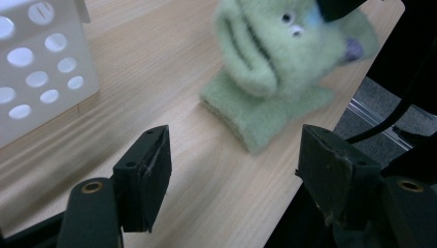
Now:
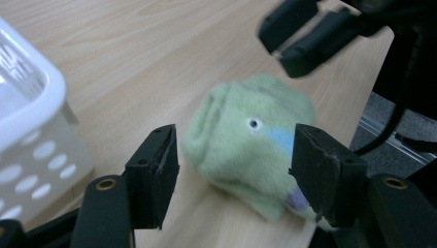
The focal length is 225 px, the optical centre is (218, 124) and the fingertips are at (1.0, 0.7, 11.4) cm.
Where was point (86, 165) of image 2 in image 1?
[92, 85]
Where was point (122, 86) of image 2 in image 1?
[129, 23]
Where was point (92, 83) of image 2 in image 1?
[100, 16]
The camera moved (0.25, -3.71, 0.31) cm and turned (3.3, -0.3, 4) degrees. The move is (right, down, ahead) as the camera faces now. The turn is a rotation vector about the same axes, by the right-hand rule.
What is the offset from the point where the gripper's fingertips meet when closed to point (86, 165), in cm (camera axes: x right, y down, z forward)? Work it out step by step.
Match in image 1: (92, 85)
Lens distortion: small
Without the rotation = (92, 85) rotated by (-3.3, 0.3, -4) degrees = (92, 107)
Disparity in y = 107 - 165 = -58 px
Pixels from centre = 107 - 124 = -17 px
Depth = (focal length * move down - pixels from centre * move ahead) / disparity = (225 * (-3.71) - (-17) * 0.31) / (-58) = (-834.75 - (-5.27)) / (-58) = -829.48 / (-58) = 14.3 cm
Right of the camera = (x - centre x) * depth / focal length = (86 - 218) * 14.3 / 225 = -8.4 cm
Down from the camera = (y - centre y) * depth / focal length = (165 - 124) * 14.3 / 225 = 2.6 cm
Offset = (right, down, depth) - fingertips = (-8.4, 2.6, 14.3) - (1.0, 0.7, 11.4) = (-9.4, 1.9, 2.9) cm
Would the fingertips close on that exact spot? no
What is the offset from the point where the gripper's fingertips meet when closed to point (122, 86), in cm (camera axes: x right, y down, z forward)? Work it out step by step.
Match in image 1: (129, 23)
Lens distortion: small
Without the rotation = (129, 23) rotated by (-3.3, 0.3, -4) degrees = (126, 45)
Disparity in y = 45 - 86 = -41 px
Pixels from centre = 45 - 124 = -79 px
Depth = (focal length * move down - pixels from centre * move ahead) / disparity = (225 * (-3.71) - (-79) * 0.31) / (-41) = (-834.75 - (-24.49)) / (-41) = -810.26 / (-41) = 19.8 cm
Right of the camera ~ -8.6 cm
Down from the camera ~ -3.4 cm
Offset = (right, down, depth) - fingertips = (-8.6, -3.4, 19.8) - (1.0, 0.7, 11.4) = (-9.6, -4.1, 8.4) cm
Would the fingertips close on that exact spot? no
